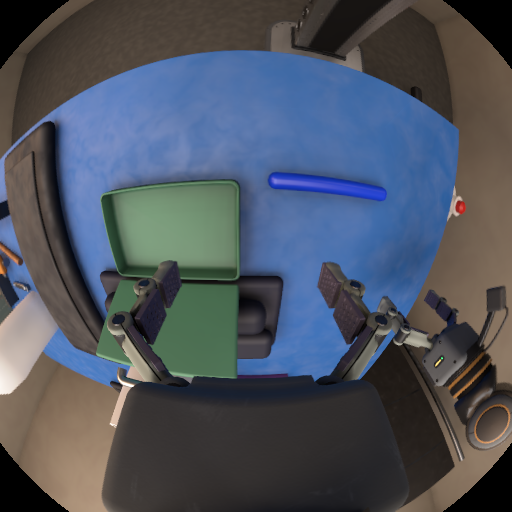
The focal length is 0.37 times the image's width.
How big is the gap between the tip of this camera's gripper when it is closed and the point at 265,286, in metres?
0.115

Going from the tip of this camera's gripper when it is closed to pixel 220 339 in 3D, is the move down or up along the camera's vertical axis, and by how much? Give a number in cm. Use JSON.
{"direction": "down", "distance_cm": 7.5}

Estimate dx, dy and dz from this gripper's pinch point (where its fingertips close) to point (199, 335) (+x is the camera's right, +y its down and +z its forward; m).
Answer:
(-0.057, 0.073, 0.049)

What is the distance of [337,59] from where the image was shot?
0.403m

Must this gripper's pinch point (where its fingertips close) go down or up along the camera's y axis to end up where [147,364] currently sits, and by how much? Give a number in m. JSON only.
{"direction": "down", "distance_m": 0.029}

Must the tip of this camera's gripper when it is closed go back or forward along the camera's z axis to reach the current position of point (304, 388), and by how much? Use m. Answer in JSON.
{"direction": "back", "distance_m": 0.095}

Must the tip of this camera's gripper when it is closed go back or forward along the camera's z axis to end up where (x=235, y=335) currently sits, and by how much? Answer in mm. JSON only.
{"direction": "forward", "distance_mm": 53}

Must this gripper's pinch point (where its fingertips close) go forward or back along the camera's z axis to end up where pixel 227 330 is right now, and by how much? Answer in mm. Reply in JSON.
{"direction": "forward", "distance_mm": 56}

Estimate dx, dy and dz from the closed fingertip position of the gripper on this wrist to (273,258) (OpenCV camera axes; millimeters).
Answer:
(28, -10, 116)

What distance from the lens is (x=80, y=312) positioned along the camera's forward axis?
25.7cm

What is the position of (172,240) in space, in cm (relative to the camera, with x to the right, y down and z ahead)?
(-11.0, -2.0, 23.4)

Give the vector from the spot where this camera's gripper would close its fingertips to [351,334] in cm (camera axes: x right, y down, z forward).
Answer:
(5.7, 3.0, -5.0)

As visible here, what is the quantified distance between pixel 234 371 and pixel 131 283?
0.181m

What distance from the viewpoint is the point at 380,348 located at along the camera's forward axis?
0.397 metres

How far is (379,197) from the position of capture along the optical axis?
0.199m

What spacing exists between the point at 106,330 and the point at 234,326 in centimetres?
16.6

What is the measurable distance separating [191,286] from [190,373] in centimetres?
10.8

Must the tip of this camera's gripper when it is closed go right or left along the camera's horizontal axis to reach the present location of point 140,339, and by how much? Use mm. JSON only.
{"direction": "left", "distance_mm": 46}

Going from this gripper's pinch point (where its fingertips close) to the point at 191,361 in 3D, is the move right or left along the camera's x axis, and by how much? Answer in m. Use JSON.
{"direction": "left", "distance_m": 0.062}

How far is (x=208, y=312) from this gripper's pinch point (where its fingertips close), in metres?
0.100
